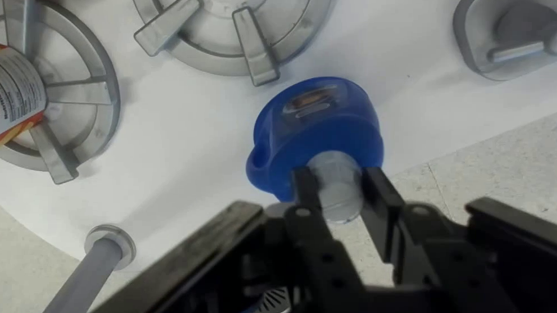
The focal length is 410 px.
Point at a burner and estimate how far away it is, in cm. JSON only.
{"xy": [231, 4], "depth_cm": 26.3}
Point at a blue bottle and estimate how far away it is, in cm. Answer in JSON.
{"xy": [317, 122], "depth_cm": 17.8}
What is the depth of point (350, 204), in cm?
16.4
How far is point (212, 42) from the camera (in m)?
0.276
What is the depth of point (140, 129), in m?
0.312
